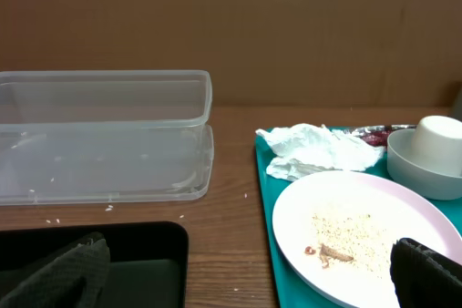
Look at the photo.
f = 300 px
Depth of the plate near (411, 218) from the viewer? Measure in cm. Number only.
32.5
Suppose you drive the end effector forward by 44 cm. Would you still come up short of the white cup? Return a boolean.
False
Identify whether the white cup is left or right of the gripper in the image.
right
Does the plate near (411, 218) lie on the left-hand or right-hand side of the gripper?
right
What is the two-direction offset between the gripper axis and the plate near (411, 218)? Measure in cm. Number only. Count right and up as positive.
[17.7, -14.4]
